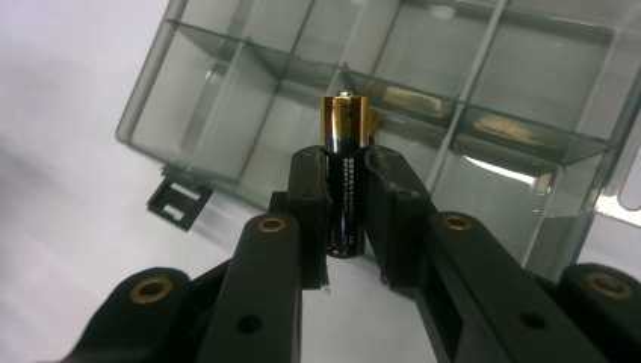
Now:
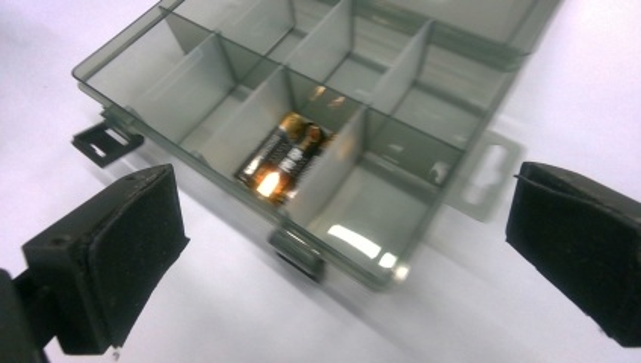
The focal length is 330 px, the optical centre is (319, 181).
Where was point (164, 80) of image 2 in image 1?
[210, 122]
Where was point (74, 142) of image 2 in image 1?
[150, 209]
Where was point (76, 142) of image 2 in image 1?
[151, 209]
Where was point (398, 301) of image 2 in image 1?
hidden
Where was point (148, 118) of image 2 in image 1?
[209, 165]
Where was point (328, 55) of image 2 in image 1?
[383, 16]
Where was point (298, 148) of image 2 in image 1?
hidden
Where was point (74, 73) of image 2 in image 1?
[118, 134]
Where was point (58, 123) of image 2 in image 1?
[120, 169]
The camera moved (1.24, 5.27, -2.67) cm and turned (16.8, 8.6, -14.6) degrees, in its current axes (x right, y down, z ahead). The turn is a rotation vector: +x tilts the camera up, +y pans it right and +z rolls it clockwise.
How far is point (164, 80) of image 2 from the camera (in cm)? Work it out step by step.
Same point in image 1: (210, 122)
Lens distortion: small
Without the rotation = (210, 122) rotated by (-16.8, -8.6, 14.6) degrees = (162, 185)
Disparity in y = 185 − 80 = 105 px
Pixels from centre = 185 − 181 = 4 px
Depth = (focal length × move down − pixels from centre × move ahead) ÷ disparity = (330 × 5.27 − 4 × (-2.67)) ÷ 105 = (1739.1 − (-10.68)) ÷ 105 = 1749.78 ÷ 105 = 16.7 cm
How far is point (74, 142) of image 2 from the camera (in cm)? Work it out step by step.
Same point in image 1: (150, 209)
Lens distortion: small
Without the rotation = (150, 209) rotated by (-16.8, -8.6, 14.6) degrees = (55, 260)
Disparity in y = 260 − 142 = 118 px
Pixels from centre = 260 − 181 = 79 px
Depth = (focal length × move down − pixels from centre × move ahead) ÷ disparity = (330 × 5.27 − 79 × (-2.67)) ÷ 118 = (1739.1 − (-210.93)) ÷ 118 = 1950.03 ÷ 118 = 16.5 cm
